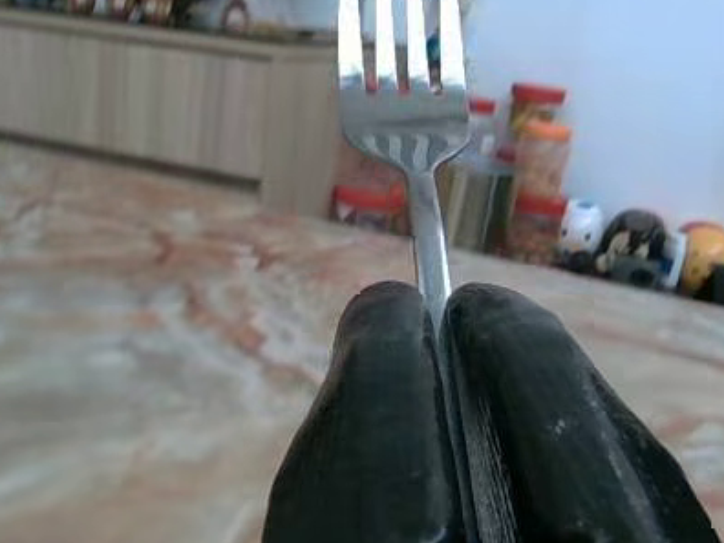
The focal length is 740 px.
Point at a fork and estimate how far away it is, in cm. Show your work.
Location: (410, 127)
Endpoints: (343, 130), (469, 123)
Apparent size = √((469 - 343)² + (130 - 123)²) = 126 px
Real size ≈ 2.2 cm
Distance = focal length · real size / apparent size = 740 · 2.2 / 126 = 12.9 cm
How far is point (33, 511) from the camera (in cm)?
30.1
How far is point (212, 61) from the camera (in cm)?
101.9
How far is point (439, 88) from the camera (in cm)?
13.4
